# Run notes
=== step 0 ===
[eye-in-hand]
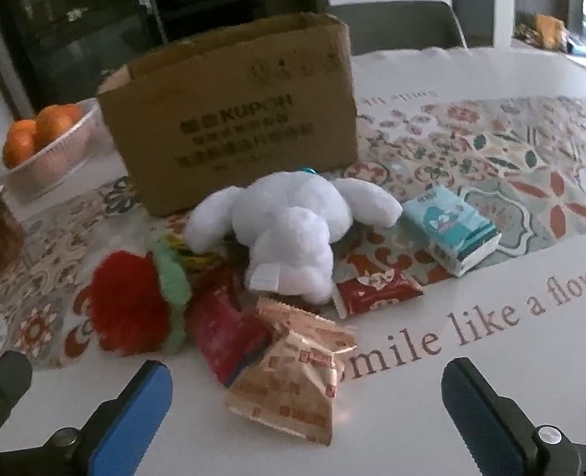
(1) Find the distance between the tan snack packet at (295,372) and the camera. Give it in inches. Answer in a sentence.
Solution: Its depth is about 7.2 in.
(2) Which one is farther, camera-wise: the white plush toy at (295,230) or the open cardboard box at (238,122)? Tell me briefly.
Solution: the open cardboard box
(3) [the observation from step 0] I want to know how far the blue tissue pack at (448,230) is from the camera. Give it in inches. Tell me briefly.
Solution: 9.6 in from the camera.
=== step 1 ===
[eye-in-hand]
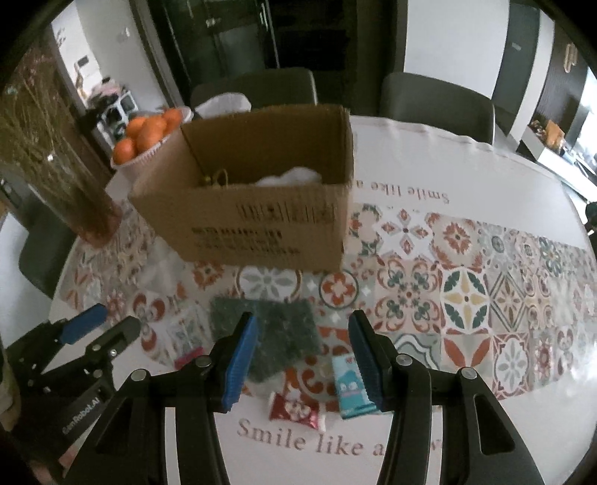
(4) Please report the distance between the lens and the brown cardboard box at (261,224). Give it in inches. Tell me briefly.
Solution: Close to 8.2 in.
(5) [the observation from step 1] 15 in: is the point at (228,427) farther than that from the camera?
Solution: nope
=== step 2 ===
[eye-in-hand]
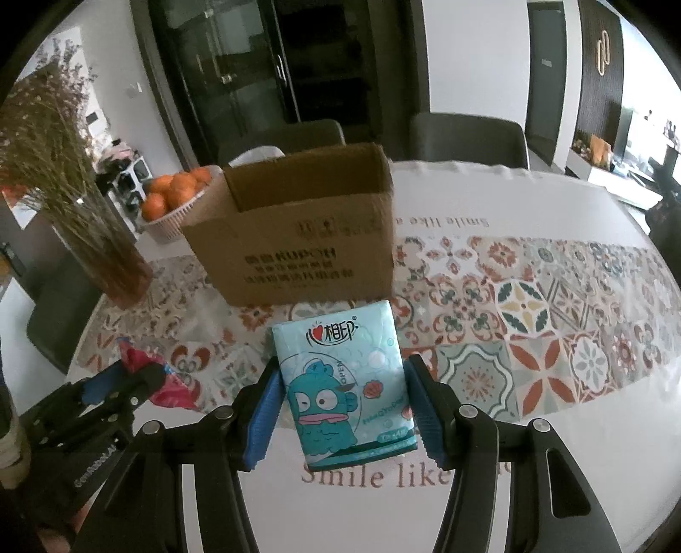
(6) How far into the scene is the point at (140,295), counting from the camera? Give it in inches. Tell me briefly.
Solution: About 16.3 in from the camera.
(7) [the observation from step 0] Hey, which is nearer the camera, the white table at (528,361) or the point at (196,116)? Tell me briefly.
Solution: Going with the white table at (528,361).
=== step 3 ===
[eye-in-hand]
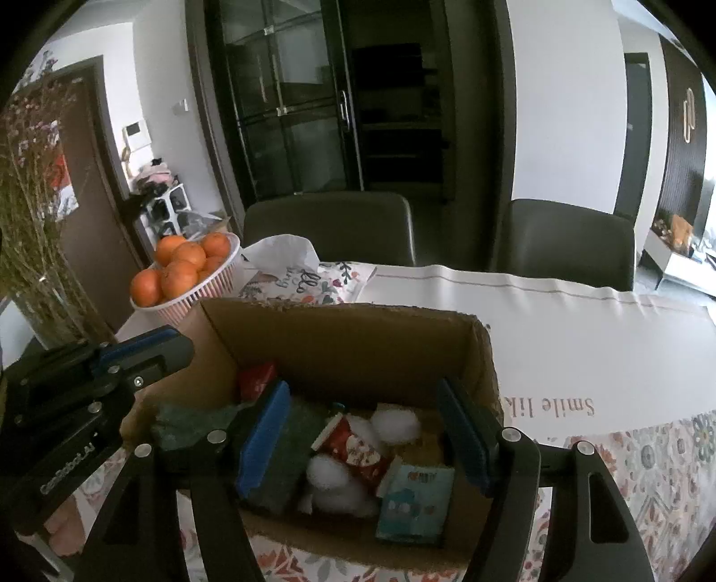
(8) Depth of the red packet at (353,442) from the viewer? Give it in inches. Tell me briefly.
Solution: Depth: 7.2 in.
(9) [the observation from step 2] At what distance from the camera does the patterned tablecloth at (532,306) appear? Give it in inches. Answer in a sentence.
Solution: I'd estimate 11.5 in.
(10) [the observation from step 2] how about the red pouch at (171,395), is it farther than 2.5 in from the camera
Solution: yep
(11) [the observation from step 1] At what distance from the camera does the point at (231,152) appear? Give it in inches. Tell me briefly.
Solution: Close to 11.7 in.
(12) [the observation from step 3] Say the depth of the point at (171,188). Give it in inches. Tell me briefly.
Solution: 50.2 in.
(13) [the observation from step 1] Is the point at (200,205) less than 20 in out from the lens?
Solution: yep
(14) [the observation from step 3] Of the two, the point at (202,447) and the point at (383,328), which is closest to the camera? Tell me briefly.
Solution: Looks like the point at (202,447).
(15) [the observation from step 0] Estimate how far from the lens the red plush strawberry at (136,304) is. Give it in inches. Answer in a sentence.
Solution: I'd say 8.5 in.
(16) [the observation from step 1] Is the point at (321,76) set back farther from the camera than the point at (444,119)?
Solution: yep
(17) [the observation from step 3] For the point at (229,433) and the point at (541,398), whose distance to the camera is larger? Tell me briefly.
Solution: Probably the point at (541,398).
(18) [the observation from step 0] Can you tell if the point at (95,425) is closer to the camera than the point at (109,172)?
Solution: yep
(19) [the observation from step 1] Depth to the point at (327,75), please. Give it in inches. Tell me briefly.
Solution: Around 44.6 in.
